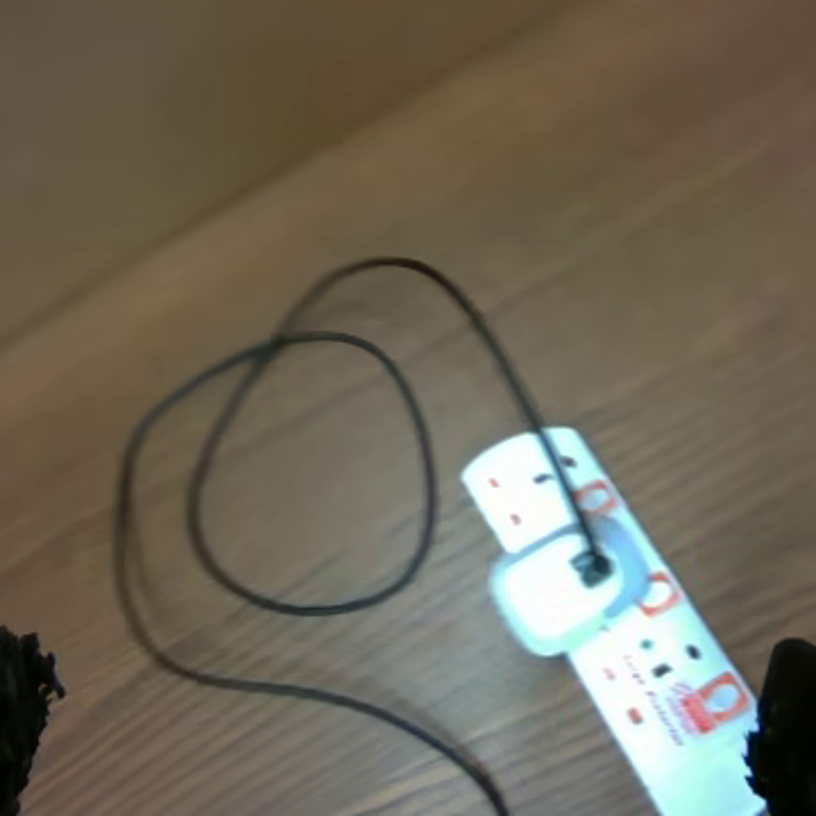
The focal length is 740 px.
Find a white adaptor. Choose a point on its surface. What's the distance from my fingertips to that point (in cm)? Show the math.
Where the fingertips would meet: at (406, 675), depth ≈ 9.5 cm
White adaptor: at (619, 622), depth ≈ 35.6 cm
Ahead = object depth - fingertip depth = 35.6 - 9.5 = 26.1 cm
Right of the fingertips ≈ 10.3 cm
Down from the fingertips ≈ 7.0 cm
Straight-line distance = √(ahead² + right² + down²) = √(26.1² + 10.3² + 7.0²) = 28.9 cm
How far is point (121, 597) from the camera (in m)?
0.451
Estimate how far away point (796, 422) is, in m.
0.389
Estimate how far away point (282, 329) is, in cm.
47.8
